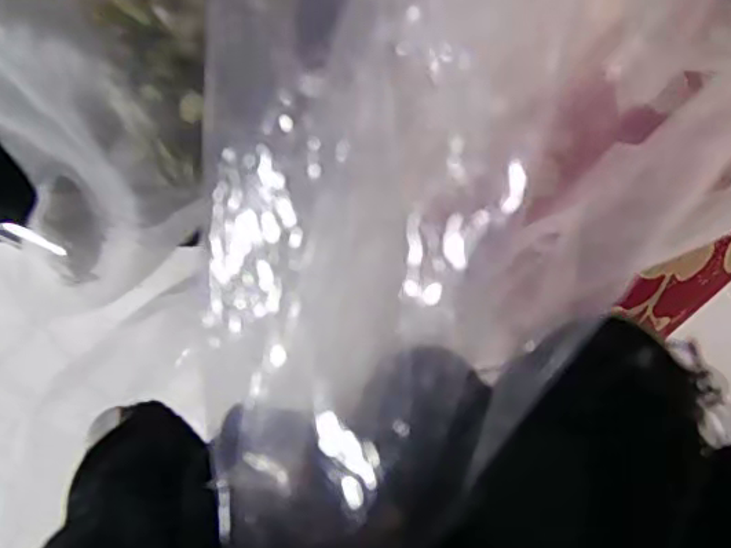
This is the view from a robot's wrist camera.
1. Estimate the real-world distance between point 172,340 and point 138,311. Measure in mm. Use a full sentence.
The straight-line distance between point 172,340 and point 138,311 is 32 mm.
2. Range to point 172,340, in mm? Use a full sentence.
Along the camera's viewing axis, point 172,340 is 512 mm out.
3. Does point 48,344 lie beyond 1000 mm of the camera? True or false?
false
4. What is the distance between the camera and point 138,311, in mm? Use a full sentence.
From the lens, point 138,311 is about 519 mm away.
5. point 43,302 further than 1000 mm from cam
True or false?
false
